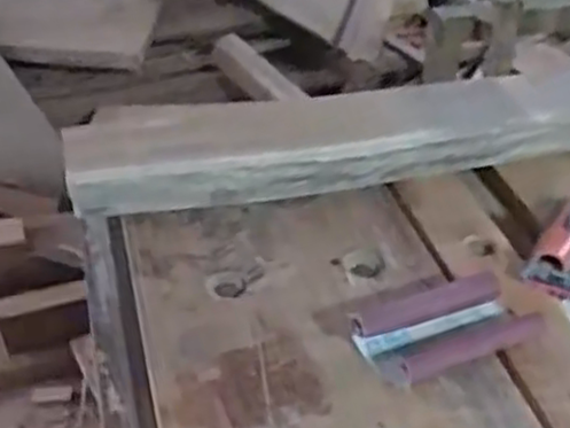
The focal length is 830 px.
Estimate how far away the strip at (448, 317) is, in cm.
49.3
